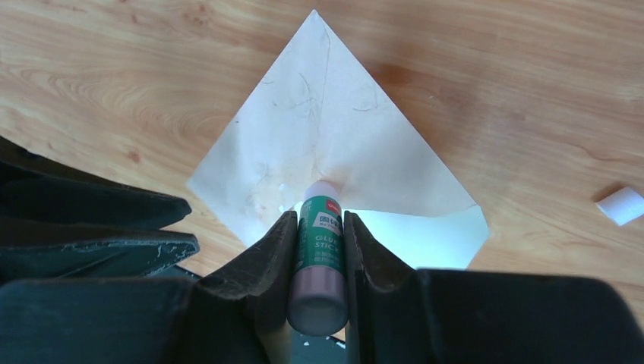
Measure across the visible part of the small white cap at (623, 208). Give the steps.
True size ≈ 2.1 cm
Edges: (615, 193), (631, 221)
Size in the image = √((631 - 615)² + (221 - 193)²) = 32 px
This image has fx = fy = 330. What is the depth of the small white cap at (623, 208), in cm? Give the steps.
Distance from the camera = focal length · true size / size in the image = 330 · 2.1 / 32 = 21.7 cm
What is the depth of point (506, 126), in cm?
24.1
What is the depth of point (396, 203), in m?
0.17
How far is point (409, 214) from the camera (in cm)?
17.3
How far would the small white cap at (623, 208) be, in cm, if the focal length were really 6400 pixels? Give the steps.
Distance from the camera = focal length · true size / size in the image = 6400 · 2.1 / 32 = 420.0 cm
